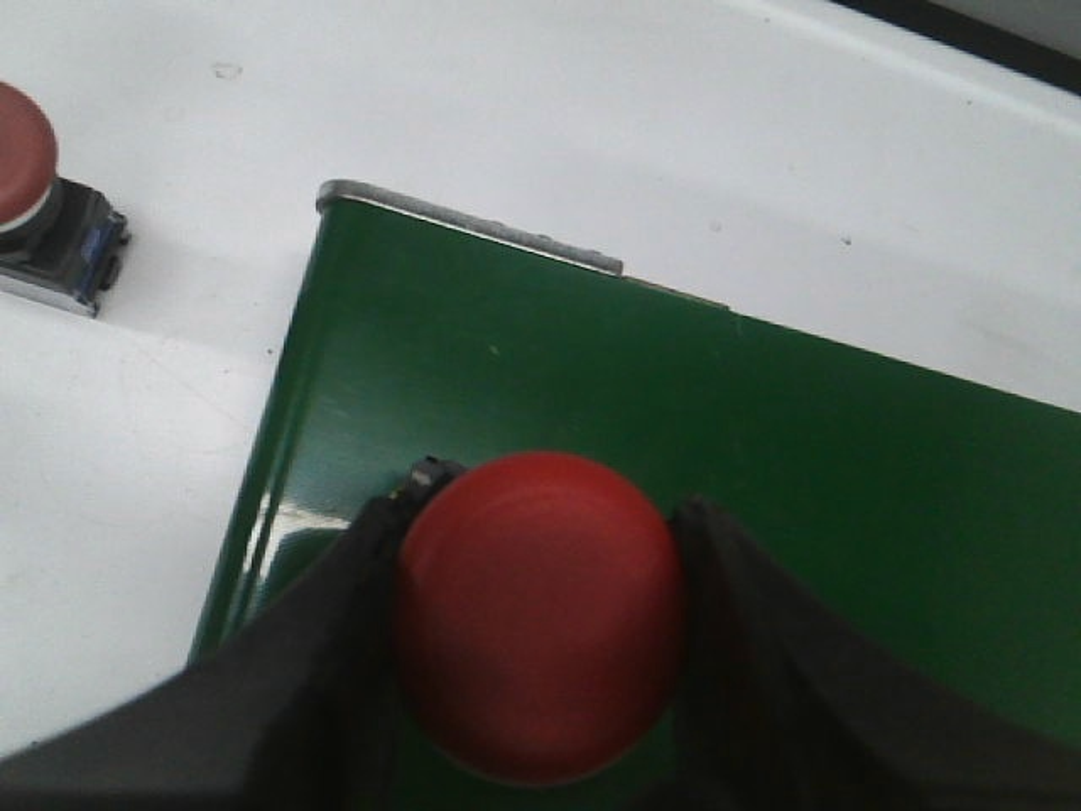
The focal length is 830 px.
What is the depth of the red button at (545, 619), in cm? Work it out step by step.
Real span ≈ 3.7 cm
Edges: (396, 619), (683, 619)
Span in the image = 683 − 396 = 287 px
Distance from the camera = focal length × real span ÷ span in the image = 830 × 3.7 ÷ 287 = 10.7 cm
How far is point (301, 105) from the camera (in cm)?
28.6
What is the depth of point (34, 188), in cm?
18.8
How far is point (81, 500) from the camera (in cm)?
24.2
